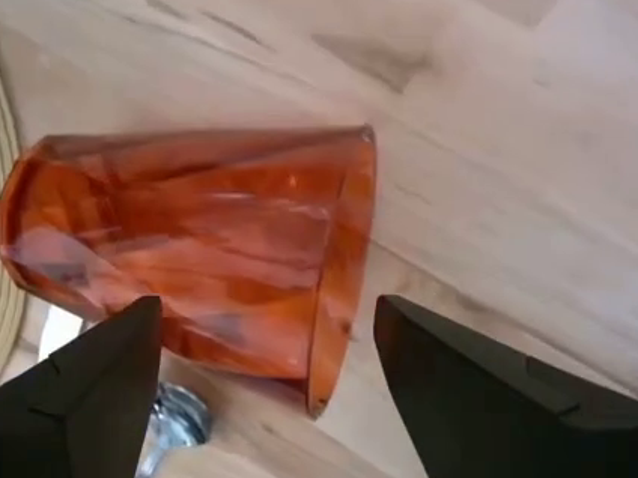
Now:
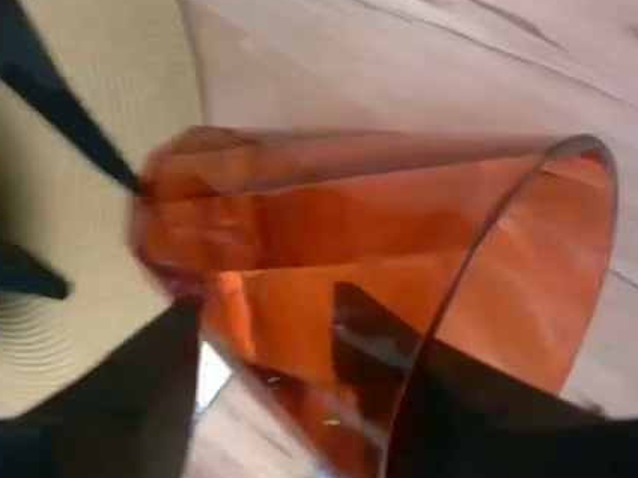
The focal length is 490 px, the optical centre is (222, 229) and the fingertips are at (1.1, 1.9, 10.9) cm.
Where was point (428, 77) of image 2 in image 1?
[187, 78]
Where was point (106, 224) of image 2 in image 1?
out of view
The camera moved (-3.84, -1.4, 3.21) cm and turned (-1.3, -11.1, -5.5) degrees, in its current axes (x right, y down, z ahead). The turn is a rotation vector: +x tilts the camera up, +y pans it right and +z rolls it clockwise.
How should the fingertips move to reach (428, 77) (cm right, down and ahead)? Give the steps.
In image 1: (187, 78)
Lens distortion: small
With the camera's turn undone = (187, 78) rotated by (1.3, 11.1, 5.5) degrees = (298, 66)
Disparity in x = 298 - 428 = -130 px
Pixels from centre = 298 - 222 = 76 px
Depth = (focal length * move right - pixels from centre * move ahead) / disparity = (490 * (-3.84) - 76 * 3.21) / (-130) = (-1881.6 - 243.96) / (-130) = -2125.56 / (-130) = 16.4 cm
Right of the camera = (x - centre x) * depth / focal length = (428 - 222) * 16.4 / 490 = 6.9 cm
Down from the camera = (y - centre y) * depth / focal length = (77 - 229) * 16.4 / 490 = -5.1 cm
Offset = (right, down, depth) - fingertips = (6.9, -5.1, 16.4) - (1.1, 1.9, 10.9) = (5.8, -7.0, 5.5) cm
Would the fingertips close on that exact spot? no
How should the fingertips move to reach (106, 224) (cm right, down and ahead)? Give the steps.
In image 1: out of view, so can't triangulate
Depth ~ 25.1 cm
Right of the camera = (x - centre x) * depth / focal length = (106 - 222) * 25.1 / 490 = -5.9 cm
Down from the camera = (y - centre y) * depth / focal length = (224 - 229) * 25.1 / 490 = -0.3 cm
Offset = (right, down, depth) - fingertips = (-5.9, -0.3, 25.1) - (1.1, 1.9, 10.9) = (-7.0, -2.2, 14.2) cm
Would the fingertips close on that exact spot? no
